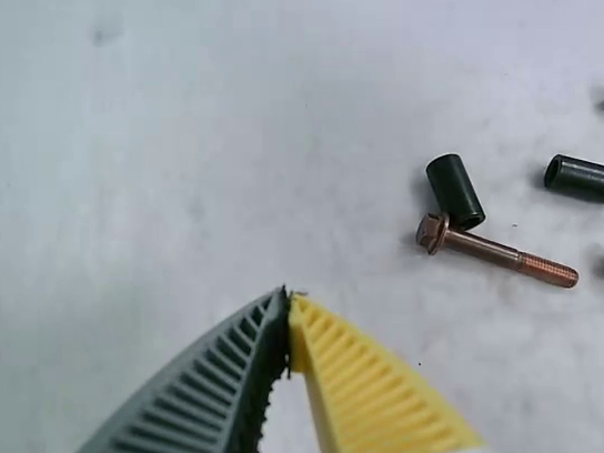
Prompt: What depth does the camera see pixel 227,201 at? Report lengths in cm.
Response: 23.7 centimetres

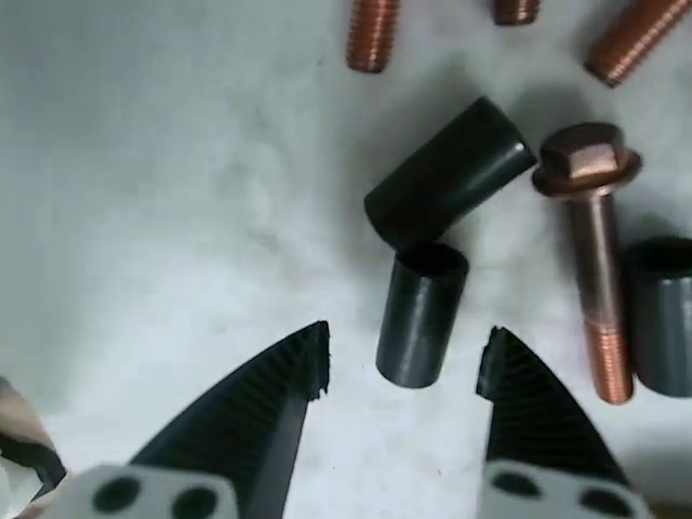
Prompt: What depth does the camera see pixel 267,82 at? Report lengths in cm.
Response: 10.6 centimetres

